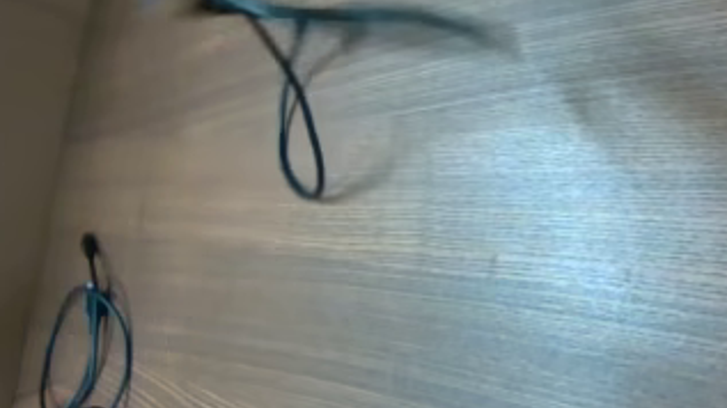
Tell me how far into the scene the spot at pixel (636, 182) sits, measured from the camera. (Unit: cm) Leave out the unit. 35.7
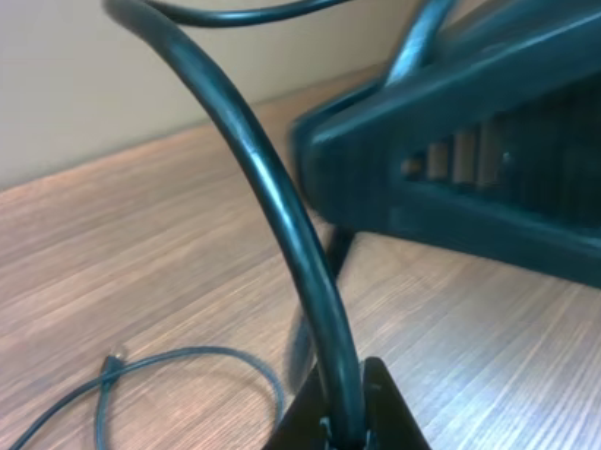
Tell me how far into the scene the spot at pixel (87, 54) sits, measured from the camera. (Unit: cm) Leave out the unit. 50.4
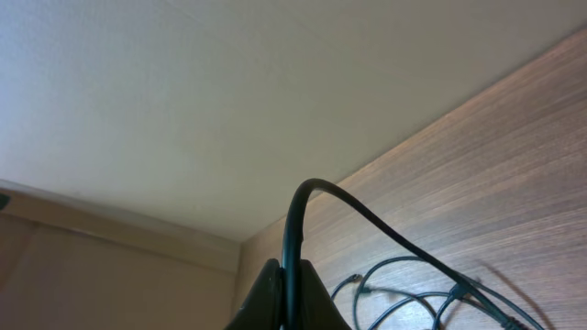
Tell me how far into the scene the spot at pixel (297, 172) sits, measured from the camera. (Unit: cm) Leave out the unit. 73.0
